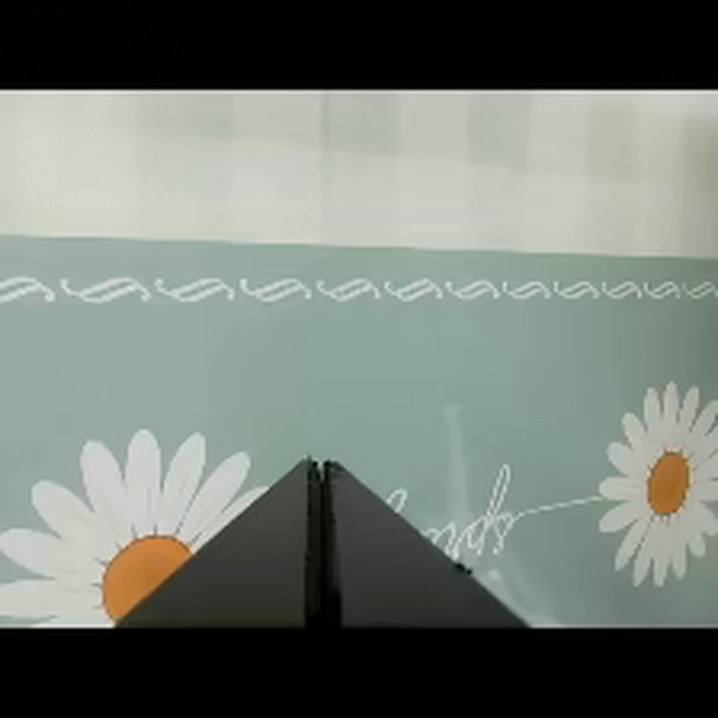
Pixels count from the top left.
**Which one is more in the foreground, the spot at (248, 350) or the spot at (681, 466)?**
the spot at (248, 350)

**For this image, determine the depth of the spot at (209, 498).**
30.9 centimeters

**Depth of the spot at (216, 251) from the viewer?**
30.2 centimeters

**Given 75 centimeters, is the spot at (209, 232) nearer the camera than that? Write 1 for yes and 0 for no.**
1

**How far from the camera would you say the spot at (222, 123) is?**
29.8 centimeters

